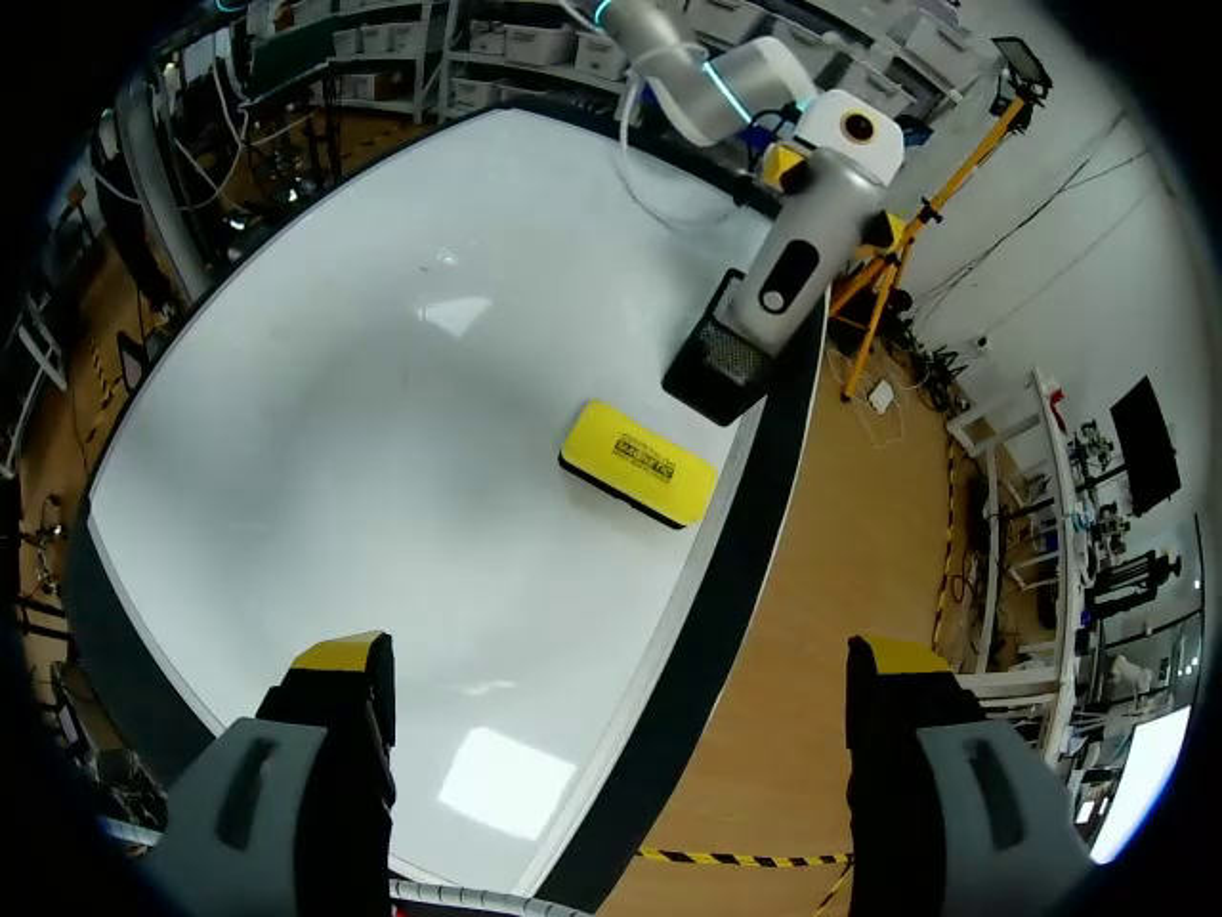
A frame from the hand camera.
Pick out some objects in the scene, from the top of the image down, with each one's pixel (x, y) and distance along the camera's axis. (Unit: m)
white workbench: [361, 426], 0.257 m
yellow whiteboard eraser: [604, 447], 0.278 m

